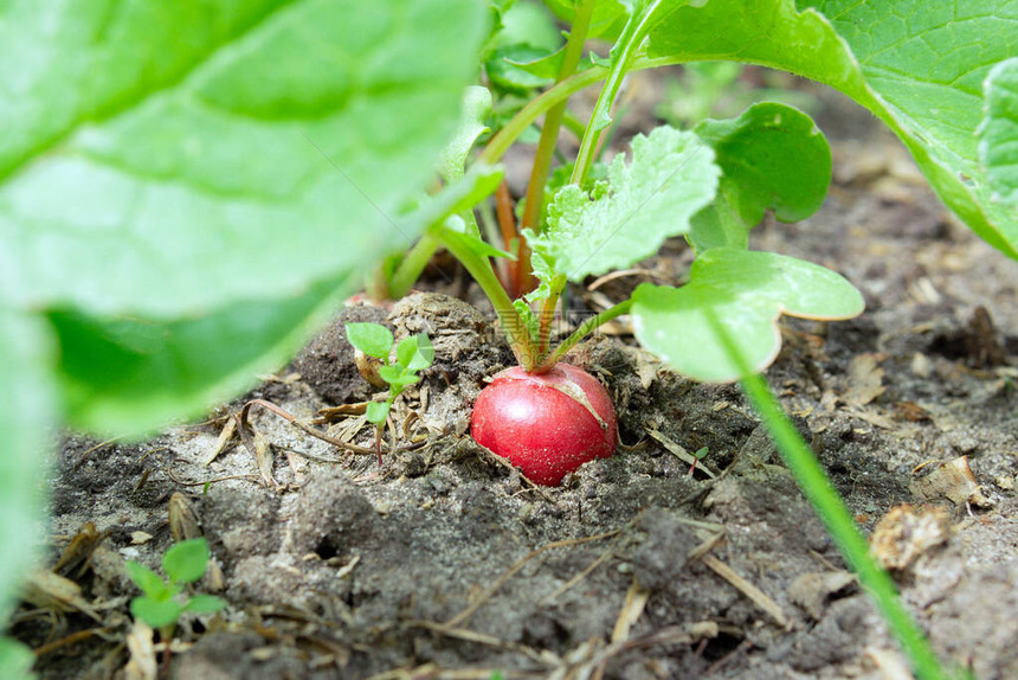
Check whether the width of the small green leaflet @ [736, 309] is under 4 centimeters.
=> Yep.
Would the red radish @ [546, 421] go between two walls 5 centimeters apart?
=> Yep.
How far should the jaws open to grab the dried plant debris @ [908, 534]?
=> 1 centimeter.
